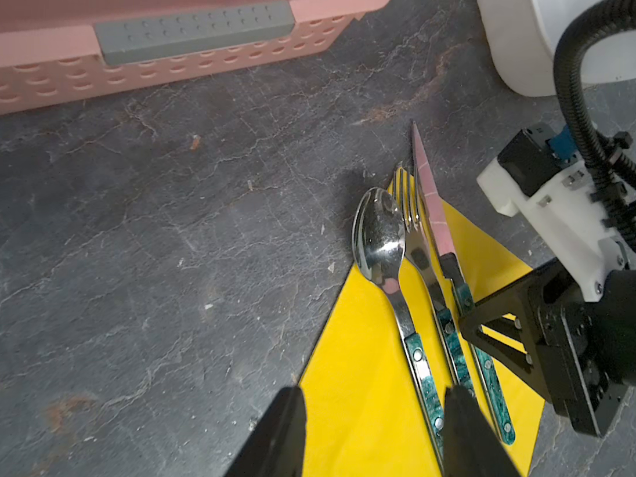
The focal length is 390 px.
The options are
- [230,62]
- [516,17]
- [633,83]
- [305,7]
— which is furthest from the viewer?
[633,83]

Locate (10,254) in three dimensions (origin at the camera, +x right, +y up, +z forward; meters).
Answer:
(-0.146, -0.005, 0.214)

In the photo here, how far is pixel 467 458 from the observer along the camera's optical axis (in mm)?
74

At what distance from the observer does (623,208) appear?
0.602 feet

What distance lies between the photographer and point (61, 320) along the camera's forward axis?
0.219 meters

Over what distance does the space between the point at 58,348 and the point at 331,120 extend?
0.192 metres

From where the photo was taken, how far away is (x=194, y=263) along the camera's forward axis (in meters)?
0.239

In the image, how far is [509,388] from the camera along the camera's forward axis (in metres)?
0.305

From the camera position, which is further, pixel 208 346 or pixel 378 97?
pixel 378 97

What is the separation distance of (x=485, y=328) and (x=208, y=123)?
0.803 feet

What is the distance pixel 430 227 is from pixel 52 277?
0.750ft

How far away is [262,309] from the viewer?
25.0 centimetres

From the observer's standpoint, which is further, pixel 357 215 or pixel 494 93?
pixel 494 93

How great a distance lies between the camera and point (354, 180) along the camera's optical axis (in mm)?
274

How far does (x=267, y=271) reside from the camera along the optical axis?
252 millimetres

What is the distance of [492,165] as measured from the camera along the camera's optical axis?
0.223m

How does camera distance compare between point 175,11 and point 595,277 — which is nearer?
point 595,277

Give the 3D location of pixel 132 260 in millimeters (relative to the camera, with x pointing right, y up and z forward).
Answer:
(-98, -9, 229)

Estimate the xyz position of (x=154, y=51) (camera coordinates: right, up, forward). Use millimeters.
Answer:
(-66, 72, 162)

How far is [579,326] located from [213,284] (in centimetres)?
20.0

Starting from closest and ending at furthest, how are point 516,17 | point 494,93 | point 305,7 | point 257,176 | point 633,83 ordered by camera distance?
point 305,7 < point 257,176 < point 516,17 < point 494,93 < point 633,83

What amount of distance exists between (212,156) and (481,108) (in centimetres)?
22.8

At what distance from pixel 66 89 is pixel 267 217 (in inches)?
4.66
